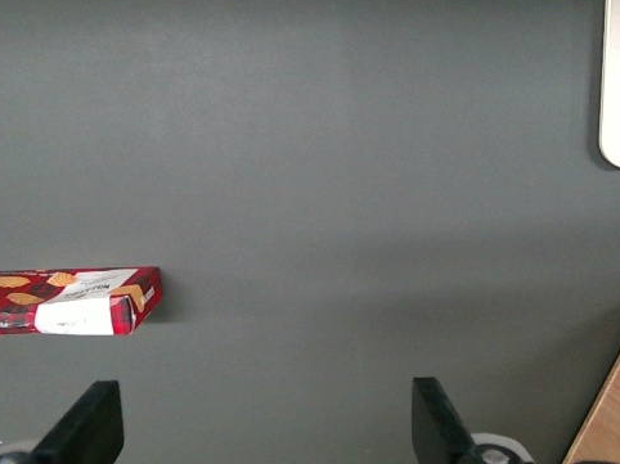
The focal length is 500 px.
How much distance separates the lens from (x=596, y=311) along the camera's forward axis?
585 mm

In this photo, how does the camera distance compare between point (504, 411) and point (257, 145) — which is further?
point (504, 411)

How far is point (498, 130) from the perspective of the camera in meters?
0.55

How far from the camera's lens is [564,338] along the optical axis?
1.941ft

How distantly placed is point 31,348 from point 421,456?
0.59 m

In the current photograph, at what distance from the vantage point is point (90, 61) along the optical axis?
53.5cm

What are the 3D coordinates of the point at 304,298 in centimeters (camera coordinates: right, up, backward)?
(-0.7, -7.8, -58.3)

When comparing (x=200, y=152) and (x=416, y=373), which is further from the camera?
(x=416, y=373)

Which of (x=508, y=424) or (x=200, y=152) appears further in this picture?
(x=508, y=424)

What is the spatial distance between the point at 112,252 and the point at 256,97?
0.24 m

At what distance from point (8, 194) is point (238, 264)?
27.4cm

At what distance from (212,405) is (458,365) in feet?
0.98

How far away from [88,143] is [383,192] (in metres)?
0.34

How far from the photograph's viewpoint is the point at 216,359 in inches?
23.42

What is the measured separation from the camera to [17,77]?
53.8cm

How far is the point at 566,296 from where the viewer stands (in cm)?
58.3

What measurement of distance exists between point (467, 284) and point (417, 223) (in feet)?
0.31

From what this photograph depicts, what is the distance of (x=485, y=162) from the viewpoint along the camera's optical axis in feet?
1.83

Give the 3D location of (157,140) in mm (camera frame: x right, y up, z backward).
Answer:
(-170, 102, -550)

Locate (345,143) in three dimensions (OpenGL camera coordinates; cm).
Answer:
(3.9, 9.9, -55.4)

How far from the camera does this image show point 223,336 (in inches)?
23.25
